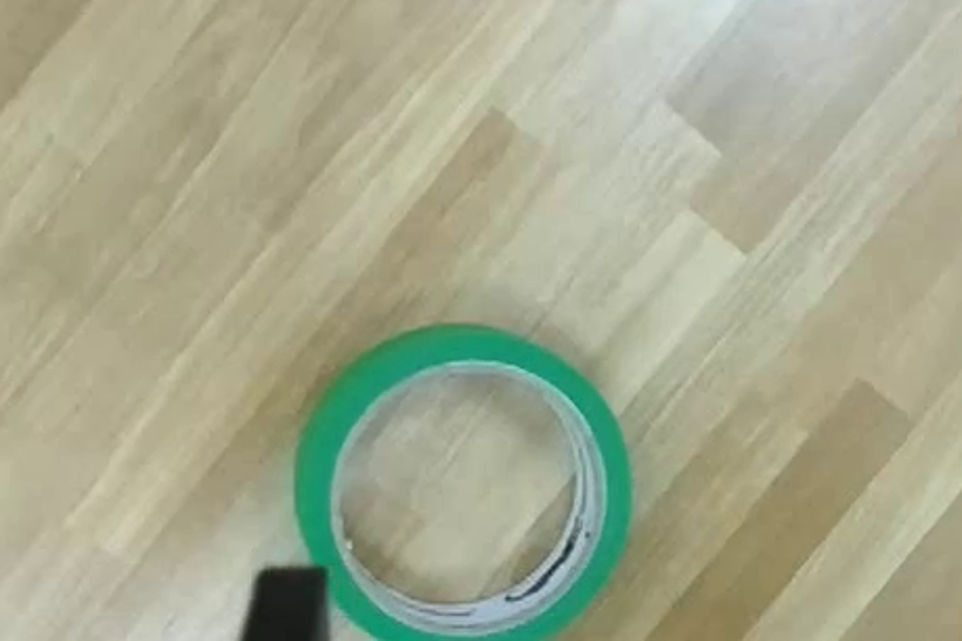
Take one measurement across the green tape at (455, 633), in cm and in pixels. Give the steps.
Real size ≈ 9.9 cm
Edges: (296, 493), (631, 493)
Apparent size = 631 - 296 = 335 px
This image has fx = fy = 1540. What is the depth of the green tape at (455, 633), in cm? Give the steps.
Depth = focal length × real size / apparent size = 1540 × 9.9 / 335 = 45.5 cm
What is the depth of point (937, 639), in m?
0.51
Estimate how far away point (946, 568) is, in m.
0.51
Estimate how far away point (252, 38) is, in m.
0.44
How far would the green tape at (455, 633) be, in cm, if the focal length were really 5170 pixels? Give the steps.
Depth = focal length × real size / apparent size = 5170 × 9.9 / 335 = 152.8 cm
